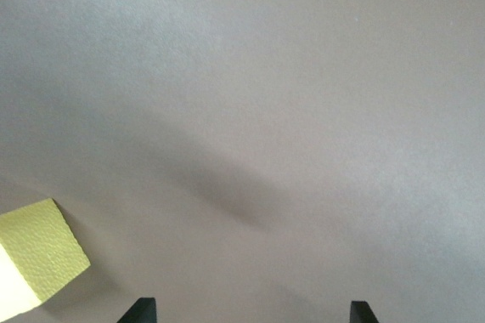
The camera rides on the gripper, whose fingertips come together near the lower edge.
How much approach distance remains between the fingertips and the yellow block at (38, 257)? Reply in plain English.
5.1 centimetres more.
For the next grasp on the yellow block at (38, 257), shift left or shift right? Reply in plain English.
Hmm, left.
up or down, end-effector frame, gripper line to the yellow block at (38, 257), how far
Reply in plain English.
1.5 centimetres up in the wrist view.
